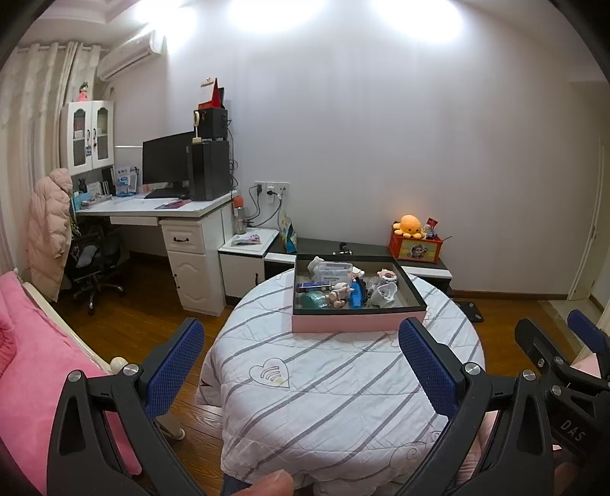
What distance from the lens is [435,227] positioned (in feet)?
4.883

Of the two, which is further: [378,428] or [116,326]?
[116,326]

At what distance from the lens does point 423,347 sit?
83mm

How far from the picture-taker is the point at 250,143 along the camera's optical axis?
1475 mm

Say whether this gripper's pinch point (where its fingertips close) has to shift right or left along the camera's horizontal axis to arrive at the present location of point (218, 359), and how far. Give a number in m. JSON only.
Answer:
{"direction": "left", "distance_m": 0.149}

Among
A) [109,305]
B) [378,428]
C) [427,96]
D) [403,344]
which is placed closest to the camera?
[403,344]

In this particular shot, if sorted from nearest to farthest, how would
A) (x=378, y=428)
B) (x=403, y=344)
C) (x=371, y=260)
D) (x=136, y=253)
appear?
(x=403, y=344) < (x=378, y=428) < (x=371, y=260) < (x=136, y=253)

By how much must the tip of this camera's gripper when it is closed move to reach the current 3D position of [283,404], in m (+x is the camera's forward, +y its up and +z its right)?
(0.167, -0.193, -0.024)

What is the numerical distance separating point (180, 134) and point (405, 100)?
1.540 m

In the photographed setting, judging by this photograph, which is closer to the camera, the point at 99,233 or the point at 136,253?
the point at 99,233

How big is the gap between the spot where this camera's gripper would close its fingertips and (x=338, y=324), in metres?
0.333

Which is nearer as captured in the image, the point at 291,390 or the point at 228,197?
the point at 291,390

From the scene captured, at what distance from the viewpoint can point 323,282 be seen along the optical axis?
525 mm

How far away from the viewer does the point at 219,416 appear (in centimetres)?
83.2

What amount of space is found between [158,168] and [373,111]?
1.574 m

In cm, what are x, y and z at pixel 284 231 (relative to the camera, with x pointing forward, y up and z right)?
(148.6, 12.6, -9.2)

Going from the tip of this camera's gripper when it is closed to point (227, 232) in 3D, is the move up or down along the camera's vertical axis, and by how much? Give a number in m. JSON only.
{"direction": "up", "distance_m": 0.157}

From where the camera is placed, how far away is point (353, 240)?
5.381 feet

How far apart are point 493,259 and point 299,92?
1964 millimetres

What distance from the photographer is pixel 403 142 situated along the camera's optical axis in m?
1.304

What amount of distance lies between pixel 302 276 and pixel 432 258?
1130 millimetres

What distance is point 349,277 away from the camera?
56.3cm

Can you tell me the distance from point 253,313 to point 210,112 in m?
1.255

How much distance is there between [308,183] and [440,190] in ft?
3.058

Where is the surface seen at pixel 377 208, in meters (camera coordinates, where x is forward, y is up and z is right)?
(1.522, 0.291, 0.528)

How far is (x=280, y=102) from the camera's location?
52.30 inches

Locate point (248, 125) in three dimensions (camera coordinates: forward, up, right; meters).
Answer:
(1.424, 0.864, -0.353)
